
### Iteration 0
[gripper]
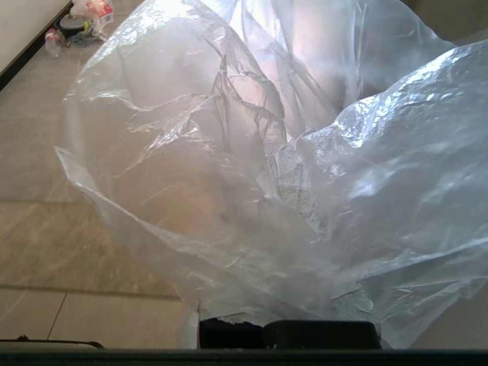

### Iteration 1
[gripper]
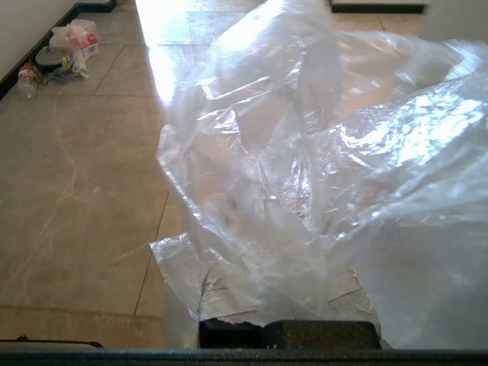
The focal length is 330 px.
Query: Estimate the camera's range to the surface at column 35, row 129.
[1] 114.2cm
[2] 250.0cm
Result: 1
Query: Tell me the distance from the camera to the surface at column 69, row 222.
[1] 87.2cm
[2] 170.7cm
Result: 1
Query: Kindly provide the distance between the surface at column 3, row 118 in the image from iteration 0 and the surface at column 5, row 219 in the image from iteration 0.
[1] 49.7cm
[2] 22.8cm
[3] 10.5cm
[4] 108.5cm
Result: 1
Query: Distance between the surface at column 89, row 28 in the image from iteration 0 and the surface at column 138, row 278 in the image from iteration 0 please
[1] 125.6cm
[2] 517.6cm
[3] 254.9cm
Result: 1
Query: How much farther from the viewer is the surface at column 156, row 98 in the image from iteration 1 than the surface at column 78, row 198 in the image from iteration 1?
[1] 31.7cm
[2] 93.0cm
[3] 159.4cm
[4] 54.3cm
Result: 1
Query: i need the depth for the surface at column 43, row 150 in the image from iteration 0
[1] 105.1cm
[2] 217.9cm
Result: 1
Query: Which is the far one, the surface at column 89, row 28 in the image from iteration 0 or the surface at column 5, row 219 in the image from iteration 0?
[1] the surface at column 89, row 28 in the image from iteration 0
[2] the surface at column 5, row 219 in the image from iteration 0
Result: 1
